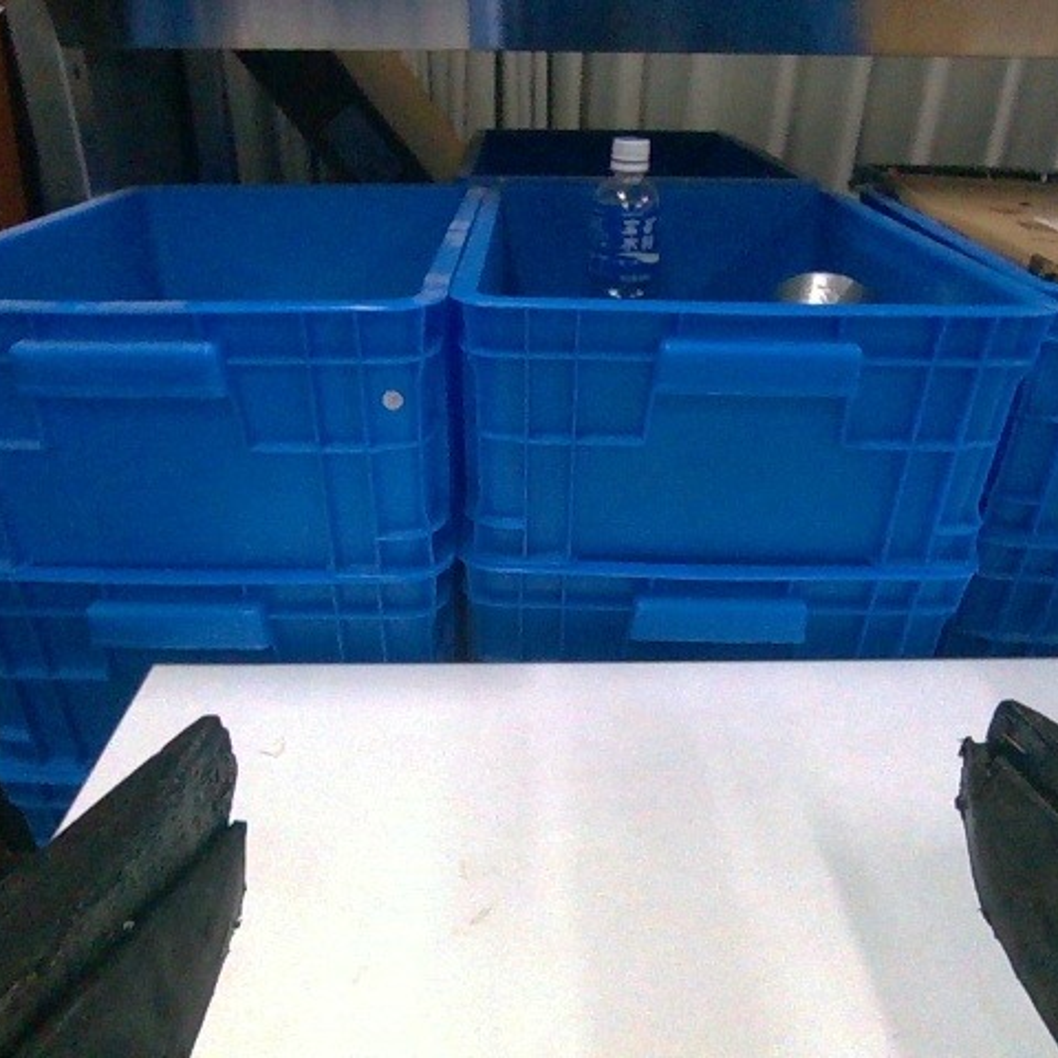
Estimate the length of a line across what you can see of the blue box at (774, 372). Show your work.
Real span ≈ 29.5 cm
Edge pixels: (466, 372), (1026, 372)
Span in the image = 1026 − 466 = 560 px
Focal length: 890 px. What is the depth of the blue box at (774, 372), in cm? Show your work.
Depth = focal length × real span ÷ span in the image = 890 × 29.5 ÷ 560 = 46.9 cm
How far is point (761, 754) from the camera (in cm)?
46.2
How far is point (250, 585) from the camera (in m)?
0.510
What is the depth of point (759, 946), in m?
0.363
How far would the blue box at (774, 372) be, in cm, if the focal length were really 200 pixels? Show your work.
Depth = focal length × real span ÷ span in the image = 200 × 29.5 ÷ 560 = 10.5 cm
